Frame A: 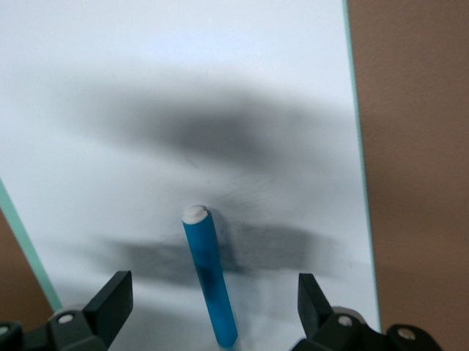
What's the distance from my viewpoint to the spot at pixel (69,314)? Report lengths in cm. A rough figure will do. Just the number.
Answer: 14
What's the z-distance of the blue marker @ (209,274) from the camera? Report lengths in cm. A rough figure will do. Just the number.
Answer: 17
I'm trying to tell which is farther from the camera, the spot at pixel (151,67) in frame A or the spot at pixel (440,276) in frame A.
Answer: spot at pixel (440,276) in frame A
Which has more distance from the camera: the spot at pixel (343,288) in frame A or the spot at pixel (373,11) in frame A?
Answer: spot at pixel (343,288) in frame A
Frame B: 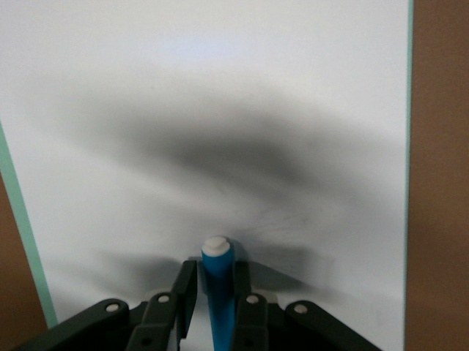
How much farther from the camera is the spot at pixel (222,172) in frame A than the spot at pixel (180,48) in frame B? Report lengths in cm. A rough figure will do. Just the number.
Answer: 3
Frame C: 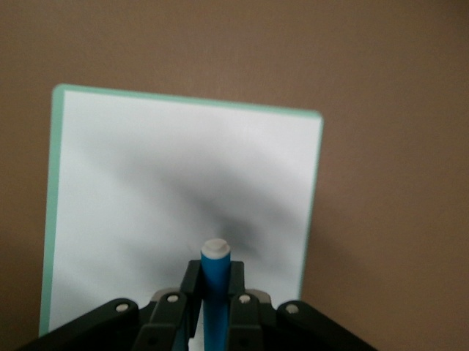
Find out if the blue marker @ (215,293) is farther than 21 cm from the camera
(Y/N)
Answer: N.
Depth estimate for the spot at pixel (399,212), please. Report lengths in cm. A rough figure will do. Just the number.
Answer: 24
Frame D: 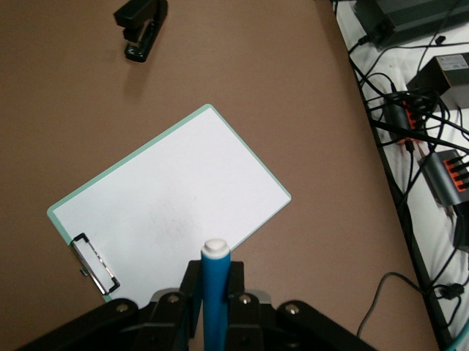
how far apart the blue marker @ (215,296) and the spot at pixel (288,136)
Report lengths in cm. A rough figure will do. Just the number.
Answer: 39
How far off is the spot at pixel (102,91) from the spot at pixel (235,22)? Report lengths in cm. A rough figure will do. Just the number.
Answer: 29
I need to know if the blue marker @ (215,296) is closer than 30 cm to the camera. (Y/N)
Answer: Y.
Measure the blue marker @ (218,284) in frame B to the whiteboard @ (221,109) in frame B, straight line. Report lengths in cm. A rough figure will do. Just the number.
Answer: 9
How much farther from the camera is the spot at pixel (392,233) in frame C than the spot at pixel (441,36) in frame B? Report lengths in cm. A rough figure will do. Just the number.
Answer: 11
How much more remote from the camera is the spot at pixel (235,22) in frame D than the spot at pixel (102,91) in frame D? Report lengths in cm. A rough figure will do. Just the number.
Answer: 7
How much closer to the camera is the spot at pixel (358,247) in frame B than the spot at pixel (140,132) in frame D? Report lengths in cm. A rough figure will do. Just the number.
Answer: 32
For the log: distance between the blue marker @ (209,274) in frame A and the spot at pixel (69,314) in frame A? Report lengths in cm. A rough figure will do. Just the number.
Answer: 7
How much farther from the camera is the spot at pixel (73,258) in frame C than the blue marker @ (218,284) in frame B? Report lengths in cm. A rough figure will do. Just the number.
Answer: 9
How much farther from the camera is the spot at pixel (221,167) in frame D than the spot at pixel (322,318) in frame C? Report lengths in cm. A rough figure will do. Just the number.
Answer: 36
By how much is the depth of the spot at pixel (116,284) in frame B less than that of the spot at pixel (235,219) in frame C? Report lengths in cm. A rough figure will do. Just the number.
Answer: 7
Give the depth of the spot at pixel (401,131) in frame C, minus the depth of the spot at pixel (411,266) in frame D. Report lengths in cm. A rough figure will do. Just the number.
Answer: -21
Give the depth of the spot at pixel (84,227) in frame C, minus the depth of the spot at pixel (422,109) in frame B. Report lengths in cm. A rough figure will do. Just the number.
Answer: 10
